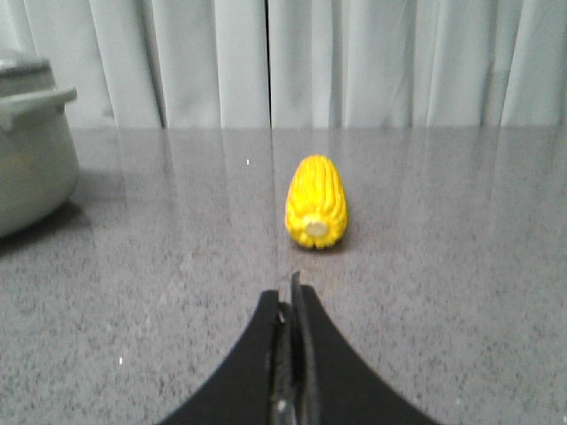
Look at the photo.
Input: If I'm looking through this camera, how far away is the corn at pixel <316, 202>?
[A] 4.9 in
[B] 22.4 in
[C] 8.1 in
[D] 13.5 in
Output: [D]
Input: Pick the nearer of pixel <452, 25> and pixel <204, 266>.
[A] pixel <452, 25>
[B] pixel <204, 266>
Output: [B]
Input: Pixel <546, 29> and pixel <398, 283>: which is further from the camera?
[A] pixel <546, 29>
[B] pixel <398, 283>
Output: [A]
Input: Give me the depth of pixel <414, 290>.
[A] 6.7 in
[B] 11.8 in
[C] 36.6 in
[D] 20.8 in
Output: [B]
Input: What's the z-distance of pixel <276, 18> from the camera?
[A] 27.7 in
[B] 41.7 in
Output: [A]
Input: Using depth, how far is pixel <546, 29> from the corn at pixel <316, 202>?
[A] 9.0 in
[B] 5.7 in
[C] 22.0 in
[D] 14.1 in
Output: [C]
